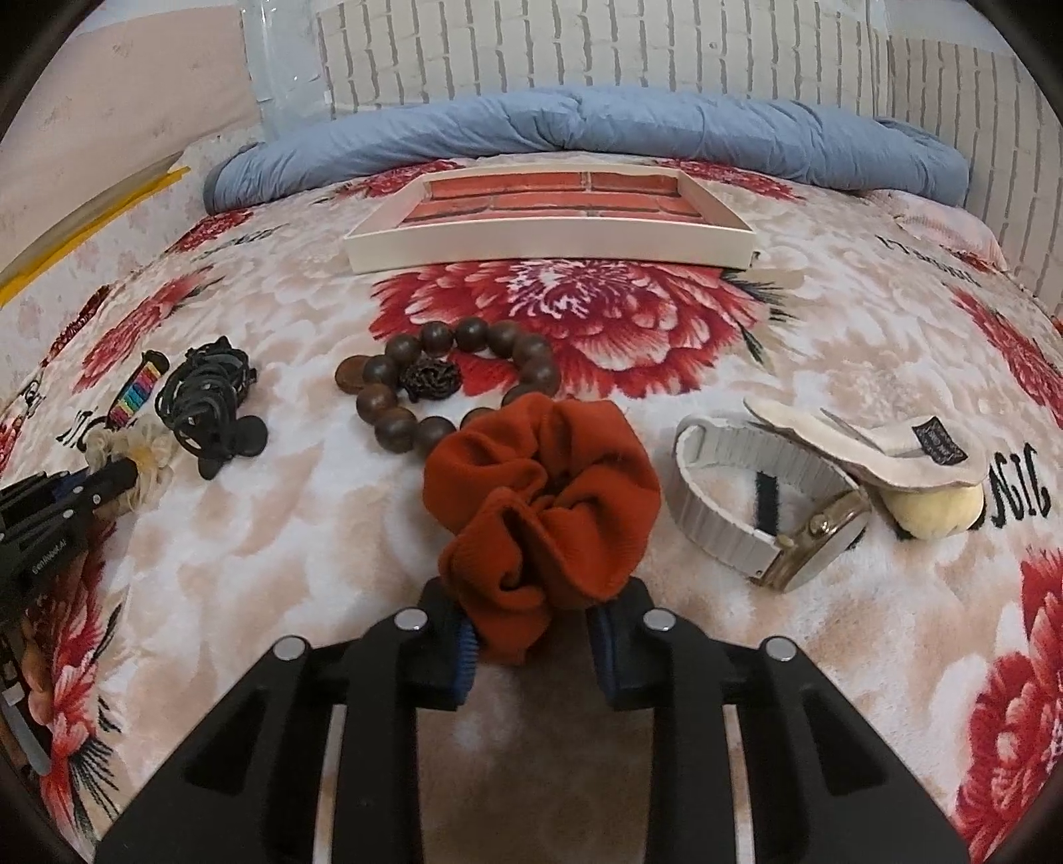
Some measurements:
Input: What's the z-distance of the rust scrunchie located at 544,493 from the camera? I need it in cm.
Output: 10.3 cm
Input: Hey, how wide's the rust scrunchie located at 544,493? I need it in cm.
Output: 5.8 cm
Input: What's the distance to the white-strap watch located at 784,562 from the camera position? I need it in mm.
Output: 102 mm
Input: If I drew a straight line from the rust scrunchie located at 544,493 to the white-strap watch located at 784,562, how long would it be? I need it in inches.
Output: 3.0 in
